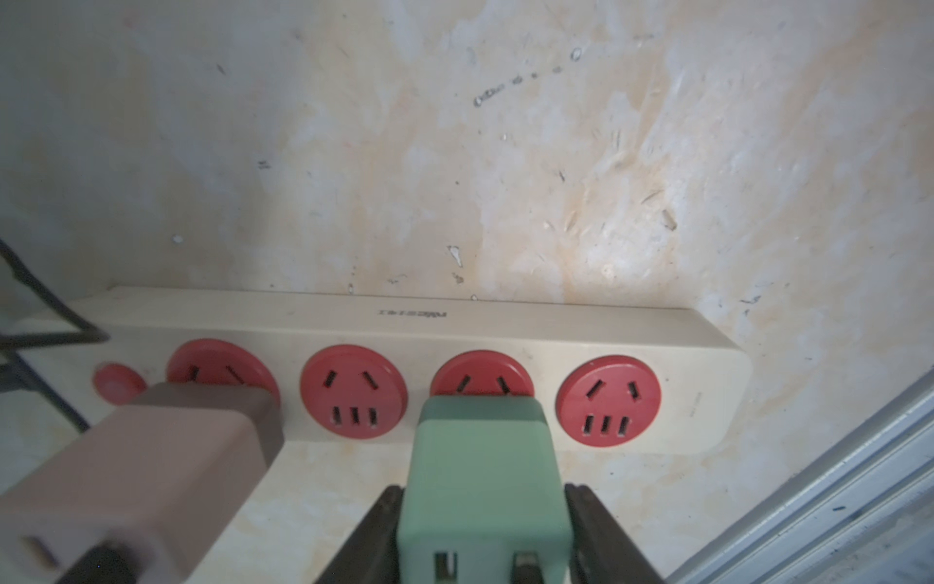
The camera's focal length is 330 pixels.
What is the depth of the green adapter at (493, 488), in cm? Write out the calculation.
Real size: about 3.9 cm
Endpoints: (404, 488), (564, 488)
Size in the image = 564 - 404 = 160 px
Distance from the camera = focal length * real size / size in the image = 330 * 3.9 / 160 = 8.0 cm
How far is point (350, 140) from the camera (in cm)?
10.9
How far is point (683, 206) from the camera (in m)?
0.118
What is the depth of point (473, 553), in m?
0.072
